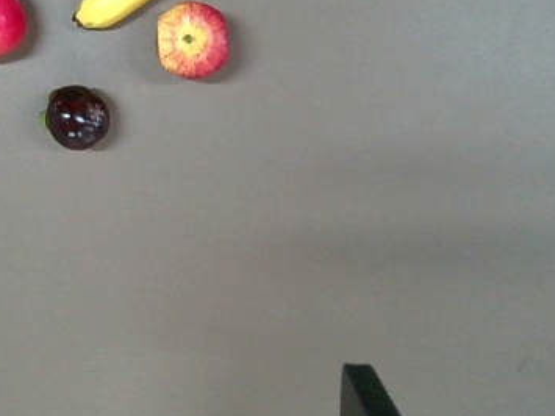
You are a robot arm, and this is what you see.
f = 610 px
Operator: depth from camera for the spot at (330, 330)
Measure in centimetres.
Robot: around 64.9 centimetres
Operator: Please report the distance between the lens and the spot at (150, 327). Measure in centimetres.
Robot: around 63.0 centimetres
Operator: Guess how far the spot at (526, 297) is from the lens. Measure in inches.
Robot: around 26.0 inches
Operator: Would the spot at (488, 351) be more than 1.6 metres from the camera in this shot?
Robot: nope
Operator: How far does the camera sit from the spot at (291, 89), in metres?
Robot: around 0.596 metres
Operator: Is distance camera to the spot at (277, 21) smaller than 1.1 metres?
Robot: yep
